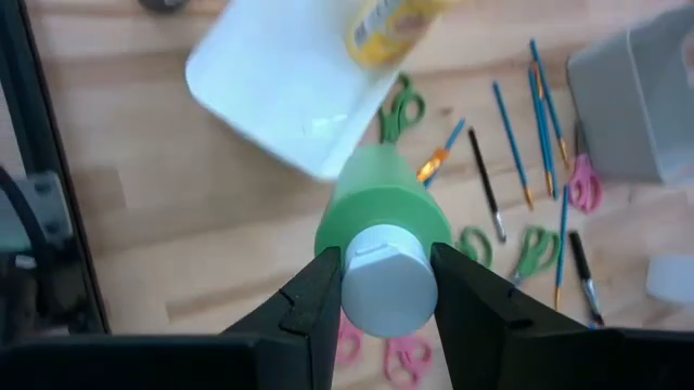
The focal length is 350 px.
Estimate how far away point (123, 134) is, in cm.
29.7
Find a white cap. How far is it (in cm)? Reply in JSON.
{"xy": [388, 281], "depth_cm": 9.5}
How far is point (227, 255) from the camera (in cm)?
32.6
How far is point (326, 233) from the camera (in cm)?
12.0
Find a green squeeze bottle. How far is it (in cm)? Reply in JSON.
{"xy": [384, 221], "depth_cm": 11.6}
